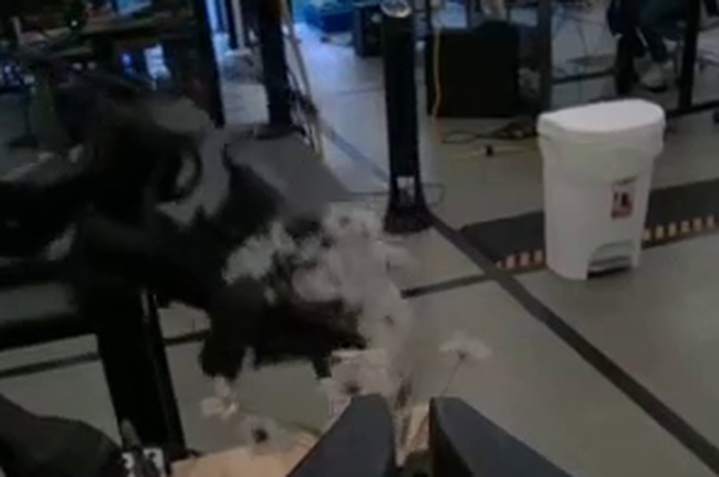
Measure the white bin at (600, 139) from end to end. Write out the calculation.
Physical size ~ 63.5 cm
Endpoints: (599, 102), (611, 269)
Size in pixels = sqrt((611 - 599)**2 + (269 - 102)**2) = 167 px
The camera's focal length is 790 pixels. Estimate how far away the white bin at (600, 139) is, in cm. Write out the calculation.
Distance = focal length * physical size / size in pixels = 790 * 63.5 / 167 = 300.4 cm
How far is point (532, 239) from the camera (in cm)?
337.8
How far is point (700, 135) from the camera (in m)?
4.368
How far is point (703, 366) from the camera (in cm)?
242.8
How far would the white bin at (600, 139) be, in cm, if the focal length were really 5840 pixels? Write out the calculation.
Distance = focal length * physical size / size in pixels = 5840 * 63.5 / 167 = 2220.6 cm
